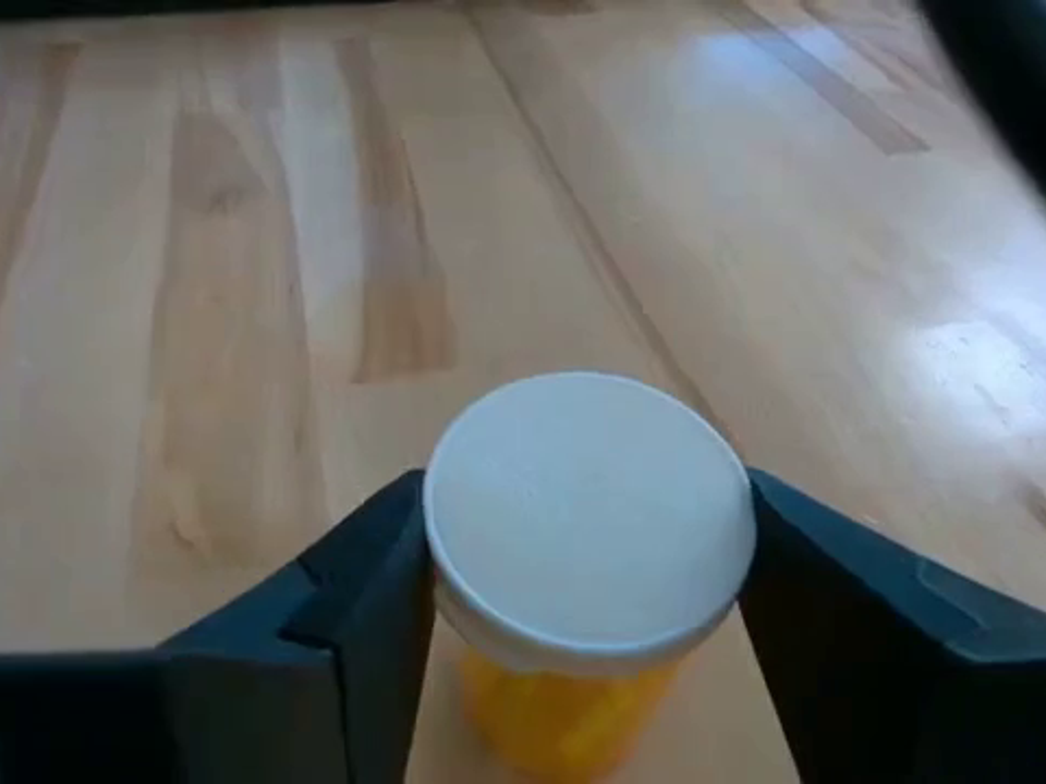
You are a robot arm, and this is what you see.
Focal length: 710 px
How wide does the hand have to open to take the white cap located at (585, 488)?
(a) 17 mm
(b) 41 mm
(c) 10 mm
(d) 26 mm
b
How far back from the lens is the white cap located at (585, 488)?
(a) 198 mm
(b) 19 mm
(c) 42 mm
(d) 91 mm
d
